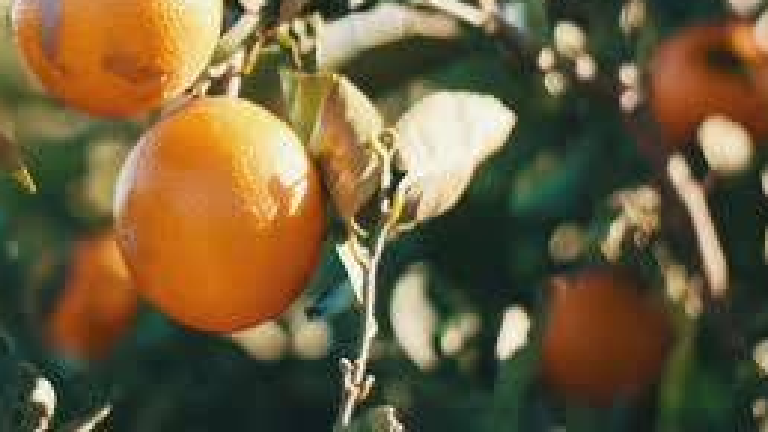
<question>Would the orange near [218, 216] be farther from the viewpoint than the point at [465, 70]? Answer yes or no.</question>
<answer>No</answer>
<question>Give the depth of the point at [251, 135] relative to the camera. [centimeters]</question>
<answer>Around 94.6 cm</answer>
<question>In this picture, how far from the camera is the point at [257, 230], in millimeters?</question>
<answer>Around 934 mm</answer>
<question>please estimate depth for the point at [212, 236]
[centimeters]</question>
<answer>Around 93.3 cm</answer>
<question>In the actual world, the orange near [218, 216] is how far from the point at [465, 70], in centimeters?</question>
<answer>Around 30.9 cm</answer>
